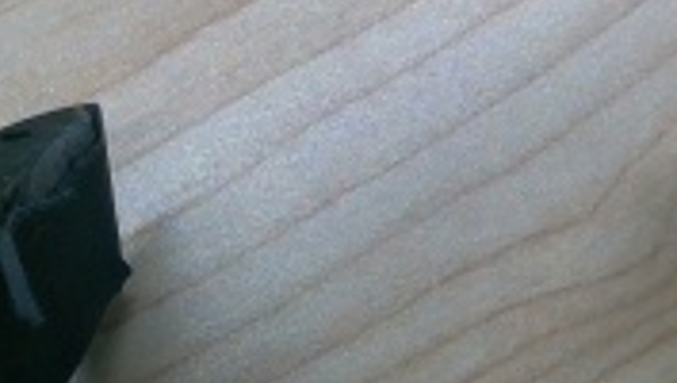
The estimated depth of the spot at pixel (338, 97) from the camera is 11.3 cm.
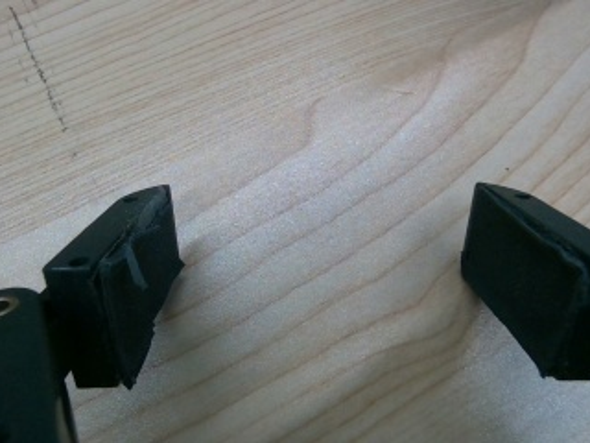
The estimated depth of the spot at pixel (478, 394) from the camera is 9.2 cm.
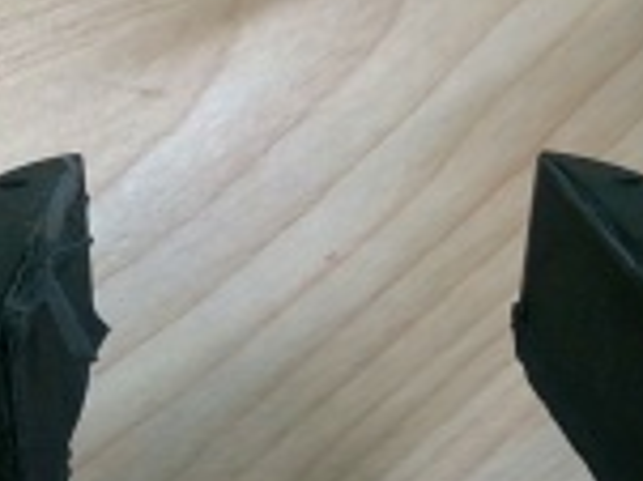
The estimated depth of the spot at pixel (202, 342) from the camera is 12.9 cm.
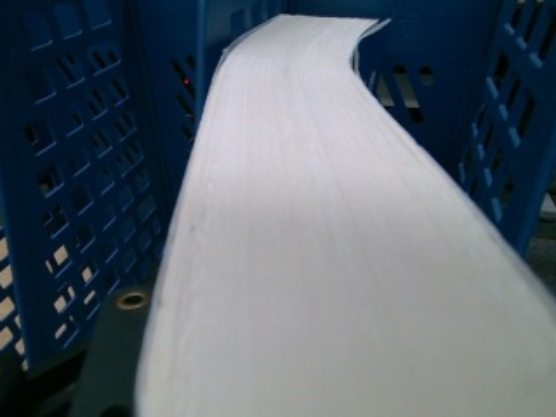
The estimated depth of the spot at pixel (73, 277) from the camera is 17.7 cm.
